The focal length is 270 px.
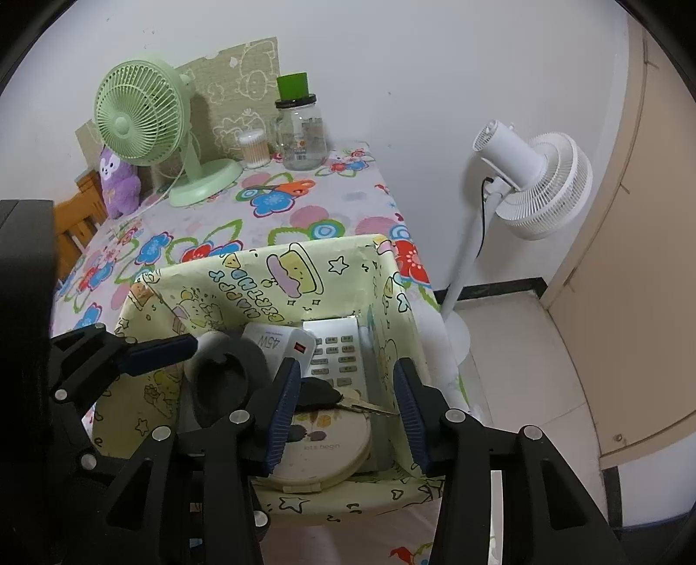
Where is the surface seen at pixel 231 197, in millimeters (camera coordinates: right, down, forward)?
(-201, -175, 418)

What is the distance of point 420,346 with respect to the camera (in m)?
0.121

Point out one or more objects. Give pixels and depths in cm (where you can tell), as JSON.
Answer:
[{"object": "white remote", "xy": [337, 352], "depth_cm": 19.6}, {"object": "flowered worktop", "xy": [305, 209], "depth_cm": 36.8}, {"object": "green fan", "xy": [144, 117]}, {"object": "white charger", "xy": [279, 343], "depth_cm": 17.4}, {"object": "round cream case", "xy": [324, 448], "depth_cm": 11.7}, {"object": "black-headed key", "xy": [324, 394], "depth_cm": 15.5}]

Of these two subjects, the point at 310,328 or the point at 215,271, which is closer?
the point at 215,271

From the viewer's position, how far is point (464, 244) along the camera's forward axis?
2.728 feet

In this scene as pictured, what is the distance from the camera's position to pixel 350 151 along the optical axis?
19.61 inches

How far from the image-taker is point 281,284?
0.611ft

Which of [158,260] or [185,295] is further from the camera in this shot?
[158,260]

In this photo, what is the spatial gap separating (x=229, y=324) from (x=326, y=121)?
0.508 metres

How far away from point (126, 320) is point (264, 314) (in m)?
0.111

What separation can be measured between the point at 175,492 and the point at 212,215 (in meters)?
0.426

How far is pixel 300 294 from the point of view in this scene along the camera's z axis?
0.195m

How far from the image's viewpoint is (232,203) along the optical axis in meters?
0.405

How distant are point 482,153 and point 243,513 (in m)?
0.611

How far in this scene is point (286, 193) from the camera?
1.322ft

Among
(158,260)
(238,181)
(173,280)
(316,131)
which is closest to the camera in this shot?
(173,280)

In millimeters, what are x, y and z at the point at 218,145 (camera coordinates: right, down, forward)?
(-299, -356, 503)

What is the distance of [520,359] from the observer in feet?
3.010
